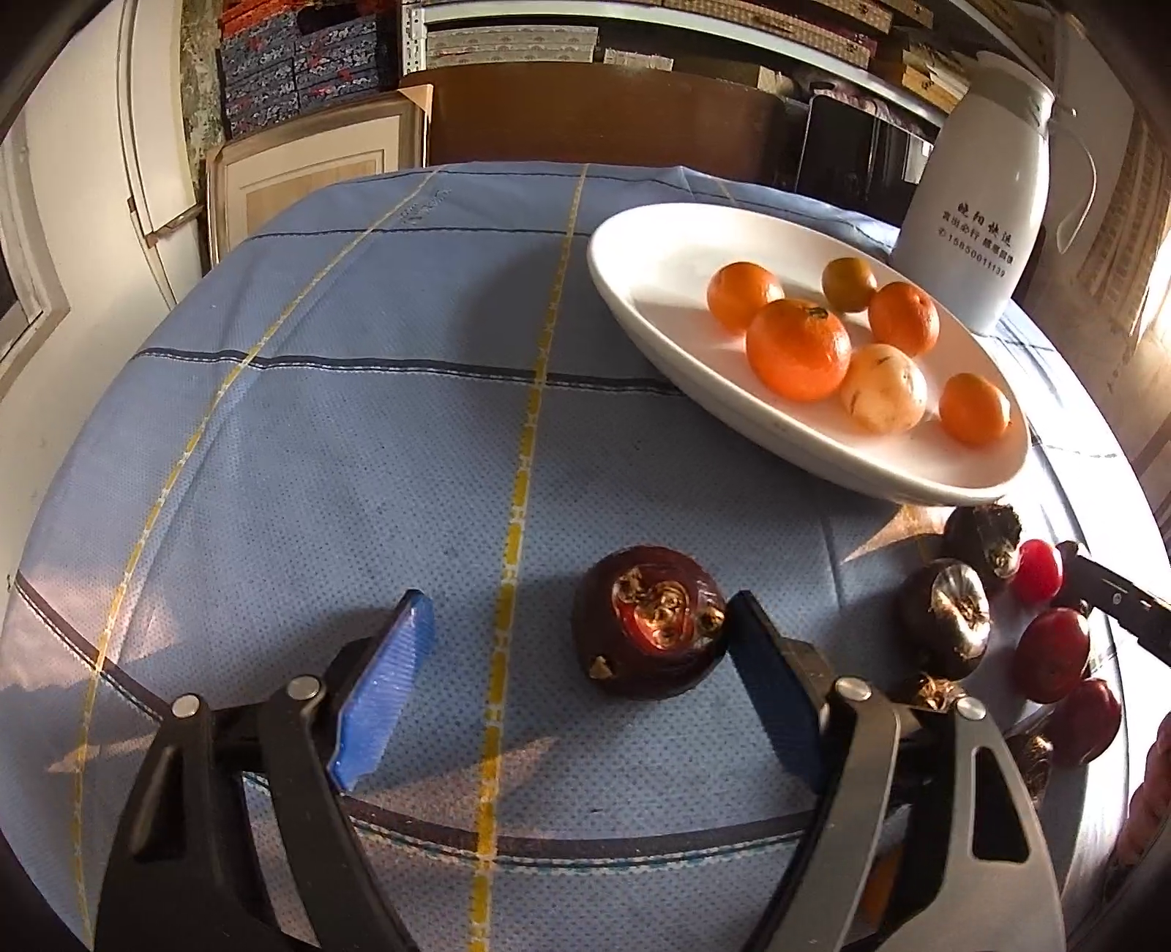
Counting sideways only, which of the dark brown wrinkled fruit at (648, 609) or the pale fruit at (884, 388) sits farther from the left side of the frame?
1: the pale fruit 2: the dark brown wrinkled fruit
1
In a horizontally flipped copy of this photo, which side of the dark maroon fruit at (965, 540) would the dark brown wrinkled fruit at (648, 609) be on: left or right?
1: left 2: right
2
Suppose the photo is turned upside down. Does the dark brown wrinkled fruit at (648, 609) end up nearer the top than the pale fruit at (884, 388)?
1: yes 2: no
1
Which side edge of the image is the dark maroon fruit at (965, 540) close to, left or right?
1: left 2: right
2
